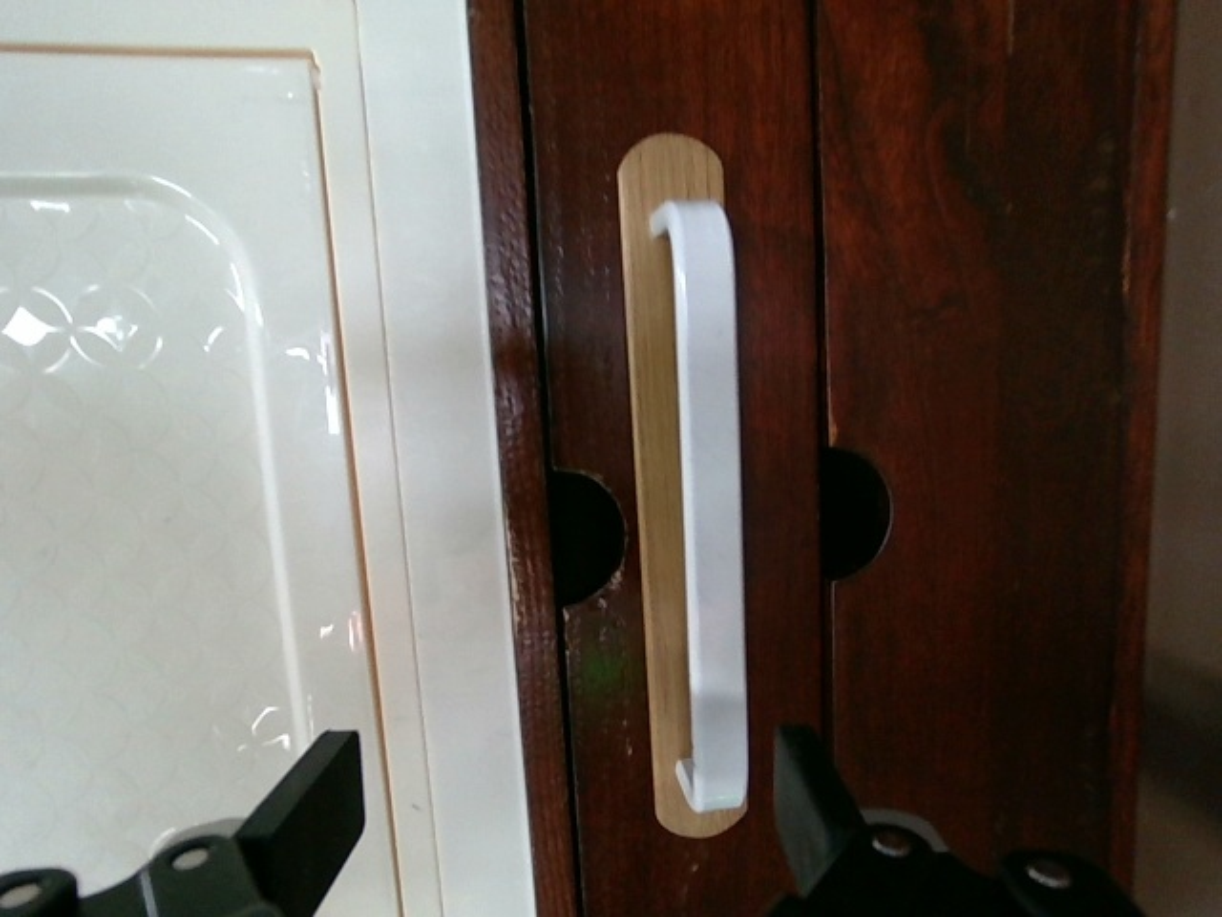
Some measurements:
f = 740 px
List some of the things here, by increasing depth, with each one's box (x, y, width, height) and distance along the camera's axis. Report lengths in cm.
1. white door handle: [649, 201, 99, 611], 19.7 cm
2. white panel door: [0, 19, 401, 898], 20.3 cm
3. dark wooden cabinet: [472, 0, 698, 915], 21.1 cm

